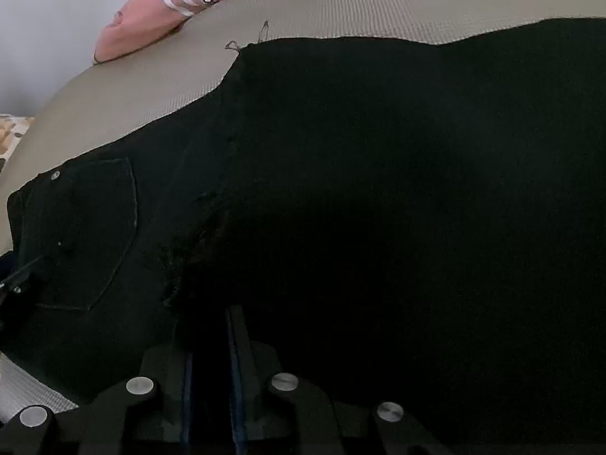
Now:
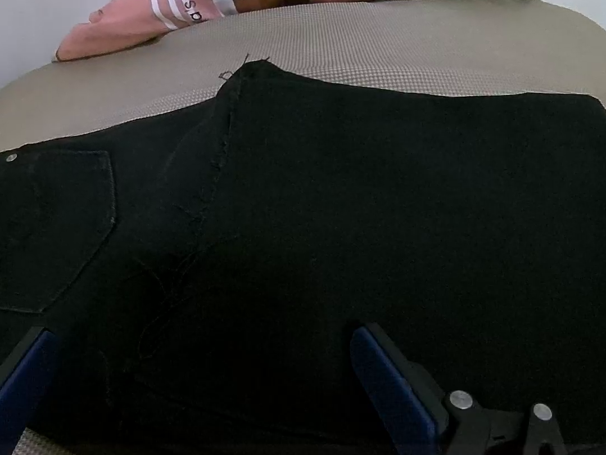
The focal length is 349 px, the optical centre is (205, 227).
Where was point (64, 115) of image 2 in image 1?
[104, 120]
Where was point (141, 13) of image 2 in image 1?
[156, 8]
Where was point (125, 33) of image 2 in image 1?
[147, 28]
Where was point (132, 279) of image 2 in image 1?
[152, 276]
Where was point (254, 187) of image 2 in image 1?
[250, 176]
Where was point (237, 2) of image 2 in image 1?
out of view
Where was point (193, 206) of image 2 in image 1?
[199, 202]
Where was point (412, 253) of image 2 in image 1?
[400, 231]
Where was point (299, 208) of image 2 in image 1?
[289, 194]
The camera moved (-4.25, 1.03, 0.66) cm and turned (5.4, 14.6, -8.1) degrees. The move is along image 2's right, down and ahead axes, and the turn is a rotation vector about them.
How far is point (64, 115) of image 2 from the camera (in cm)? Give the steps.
In image 1: (104, 120)
Lens distortion: too large to triangulate
Depth by eye ≈ 36.7 cm
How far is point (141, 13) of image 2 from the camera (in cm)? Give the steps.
In image 1: (156, 8)
Lens distortion: too large to triangulate
Depth by eye ≈ 38.3 cm
